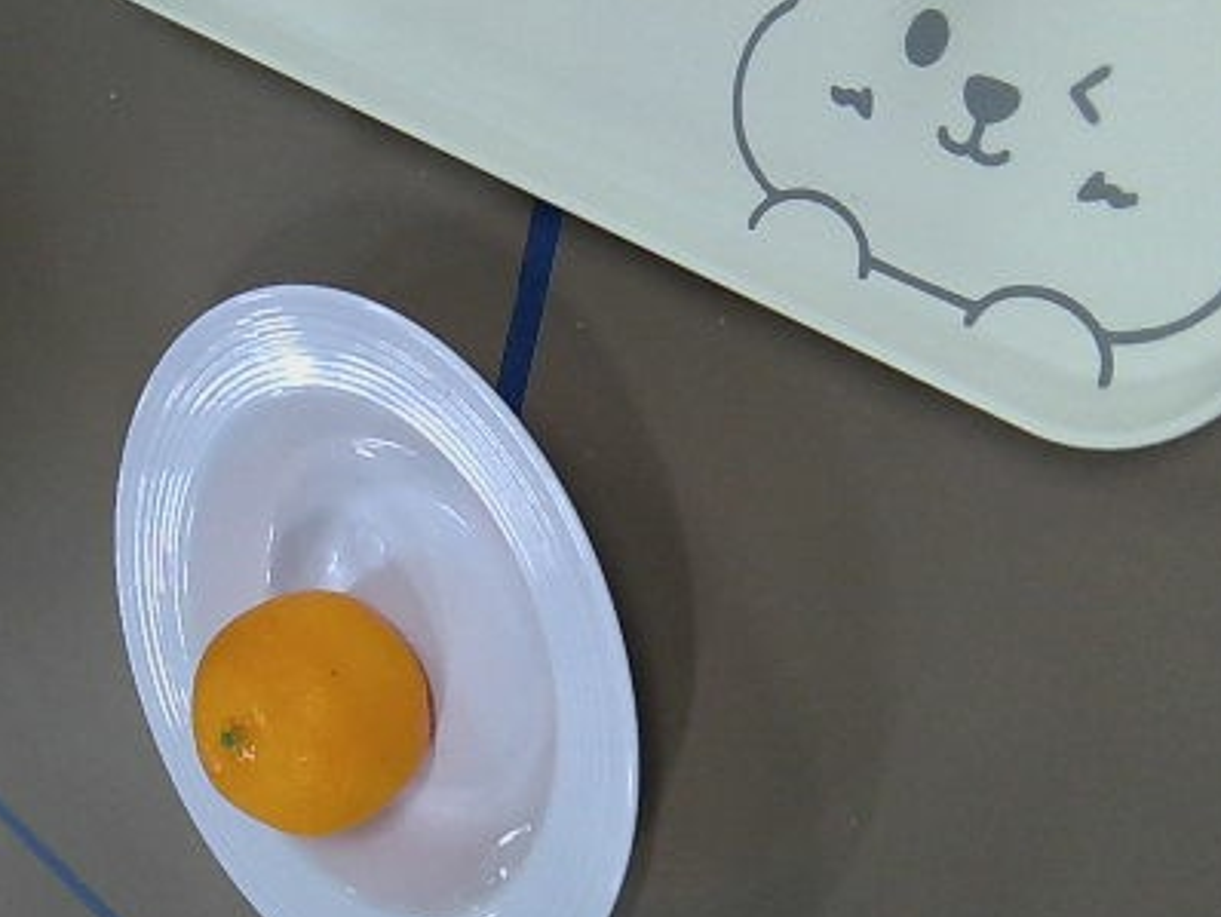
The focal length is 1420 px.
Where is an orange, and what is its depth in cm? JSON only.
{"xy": [311, 694], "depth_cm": 40.4}
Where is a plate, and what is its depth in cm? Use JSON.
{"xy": [311, 449], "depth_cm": 42.5}
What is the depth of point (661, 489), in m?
0.362
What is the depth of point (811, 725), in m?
0.350
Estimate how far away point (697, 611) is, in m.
0.364
